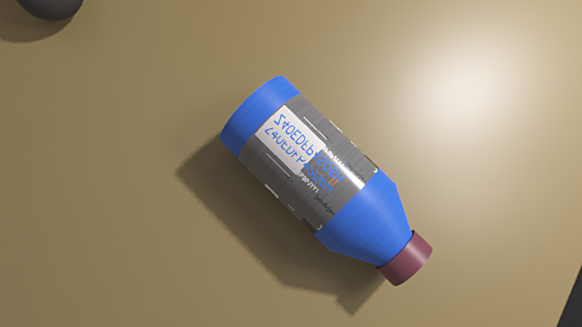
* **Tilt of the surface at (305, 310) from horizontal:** 0°
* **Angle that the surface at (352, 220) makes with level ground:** 22°
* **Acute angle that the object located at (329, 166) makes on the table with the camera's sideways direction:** 45°
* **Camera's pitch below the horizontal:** 78°
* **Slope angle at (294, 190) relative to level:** 47°
